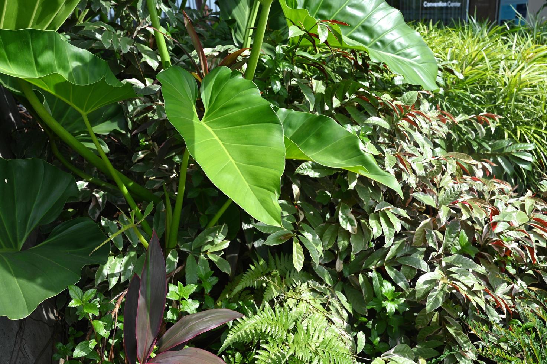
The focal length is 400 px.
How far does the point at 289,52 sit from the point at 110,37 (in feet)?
2.40

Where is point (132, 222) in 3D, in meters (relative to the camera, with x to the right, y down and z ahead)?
(-0.43, 0.12, 1.22)

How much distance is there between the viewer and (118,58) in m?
1.80

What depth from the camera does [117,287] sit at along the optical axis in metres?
1.46

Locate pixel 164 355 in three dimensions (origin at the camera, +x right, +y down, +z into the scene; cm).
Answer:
(-30, 47, 109)

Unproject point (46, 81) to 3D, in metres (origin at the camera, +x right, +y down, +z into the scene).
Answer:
(-0.63, -0.28, 1.11)

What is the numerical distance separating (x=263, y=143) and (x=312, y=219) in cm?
62

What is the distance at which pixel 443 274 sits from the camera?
144cm

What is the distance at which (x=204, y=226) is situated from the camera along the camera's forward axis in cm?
154

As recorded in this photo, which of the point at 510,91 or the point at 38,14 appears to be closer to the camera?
the point at 38,14

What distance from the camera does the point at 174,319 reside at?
4.27 ft

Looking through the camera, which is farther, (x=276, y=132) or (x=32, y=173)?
(x=32, y=173)

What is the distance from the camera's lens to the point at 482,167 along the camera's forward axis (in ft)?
7.03

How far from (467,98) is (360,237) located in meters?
1.36

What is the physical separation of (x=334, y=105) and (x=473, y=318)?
3.20ft

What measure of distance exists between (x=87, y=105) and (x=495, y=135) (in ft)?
7.08

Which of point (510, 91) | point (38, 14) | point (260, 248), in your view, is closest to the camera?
point (38, 14)

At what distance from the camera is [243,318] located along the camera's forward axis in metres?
1.32

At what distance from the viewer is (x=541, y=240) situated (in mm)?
1633

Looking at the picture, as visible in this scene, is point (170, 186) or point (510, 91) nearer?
point (170, 186)

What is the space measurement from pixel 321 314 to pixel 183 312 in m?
0.51

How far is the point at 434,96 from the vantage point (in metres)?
2.18

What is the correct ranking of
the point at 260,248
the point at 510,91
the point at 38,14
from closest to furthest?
the point at 38,14
the point at 260,248
the point at 510,91
